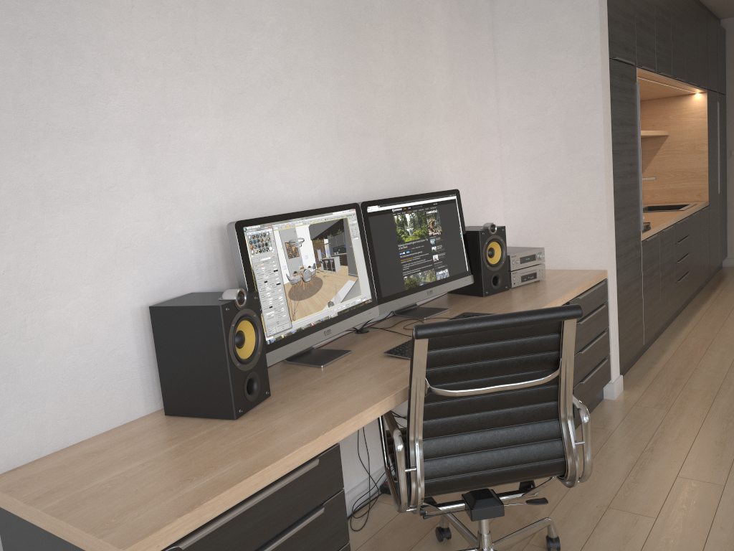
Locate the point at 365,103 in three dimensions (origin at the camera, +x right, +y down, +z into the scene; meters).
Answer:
(-0.01, -0.73, 2.70)

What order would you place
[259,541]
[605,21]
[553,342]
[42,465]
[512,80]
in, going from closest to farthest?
[259,541] < [42,465] < [553,342] < [605,21] < [512,80]

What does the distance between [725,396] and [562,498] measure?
1.50 meters

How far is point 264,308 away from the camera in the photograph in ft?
6.55

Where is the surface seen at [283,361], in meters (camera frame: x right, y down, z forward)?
(-0.30, 0.31, 2.31)

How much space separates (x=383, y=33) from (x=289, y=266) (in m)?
1.28

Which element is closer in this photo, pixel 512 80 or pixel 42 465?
pixel 42 465

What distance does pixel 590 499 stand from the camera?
2.59m

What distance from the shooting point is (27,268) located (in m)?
1.59

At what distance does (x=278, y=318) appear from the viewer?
2048 mm

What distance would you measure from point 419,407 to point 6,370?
1.06m

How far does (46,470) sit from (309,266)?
1016 mm

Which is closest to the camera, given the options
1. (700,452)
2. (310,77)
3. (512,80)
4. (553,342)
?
(553,342)

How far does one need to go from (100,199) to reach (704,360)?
3.87 meters

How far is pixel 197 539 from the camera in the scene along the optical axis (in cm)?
127

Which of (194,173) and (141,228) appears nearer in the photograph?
(141,228)

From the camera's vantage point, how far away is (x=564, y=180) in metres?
3.58

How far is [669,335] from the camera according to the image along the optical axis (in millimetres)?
4780

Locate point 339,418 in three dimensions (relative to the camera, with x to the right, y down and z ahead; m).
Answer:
(-0.07, 0.38, 1.70)

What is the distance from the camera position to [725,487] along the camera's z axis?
259cm

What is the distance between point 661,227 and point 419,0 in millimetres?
2592

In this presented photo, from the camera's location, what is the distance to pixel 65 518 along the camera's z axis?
4.26 feet

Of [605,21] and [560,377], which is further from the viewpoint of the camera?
[605,21]
